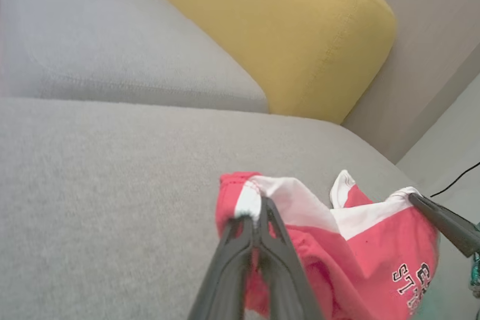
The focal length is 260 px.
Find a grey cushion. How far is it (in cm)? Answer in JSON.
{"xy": [103, 44], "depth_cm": 50.1}
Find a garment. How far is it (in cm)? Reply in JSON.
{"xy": [365, 242], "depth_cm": 24.7}
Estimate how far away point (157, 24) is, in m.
0.704
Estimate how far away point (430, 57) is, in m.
0.745
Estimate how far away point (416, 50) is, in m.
0.768
